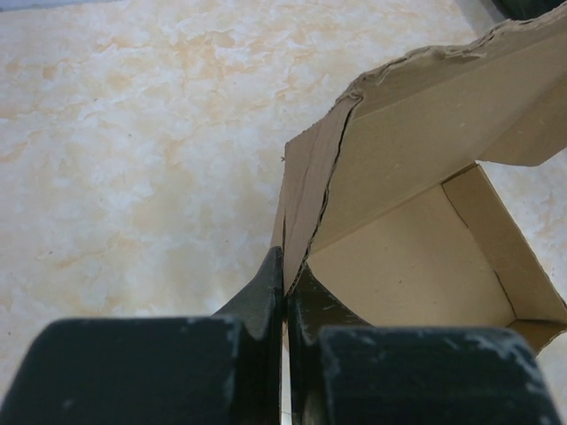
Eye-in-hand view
Operator: How far into the scene is point column 144, row 214, counting from the camera?
Robot: 358 millimetres
Operator: depth of point column 316, row 39
Robot: 459 millimetres
Operator: camera-to-point column 265, row 52 minus camera-to-point column 236, row 289?
Robot: 88 millimetres
Operator: What's the depth to point column 426, row 43?
Robot: 491 millimetres
Operator: How much distance separates the camera from point column 147, row 232?
Robot: 353 millimetres
Operator: What is the distance between the camera and point column 183, row 196?
Robot: 370 millimetres
Operator: From point column 183, row 196, how far is point column 316, row 39?
Robot: 276 millimetres
